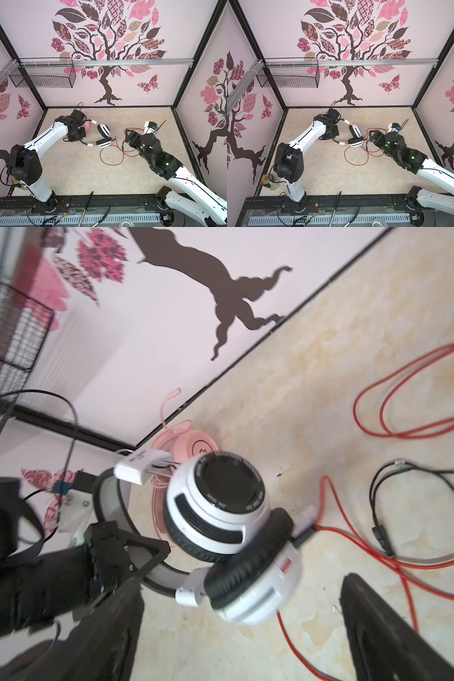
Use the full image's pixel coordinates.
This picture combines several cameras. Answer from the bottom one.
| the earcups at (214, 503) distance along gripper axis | 73 millimetres |
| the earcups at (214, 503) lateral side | left |
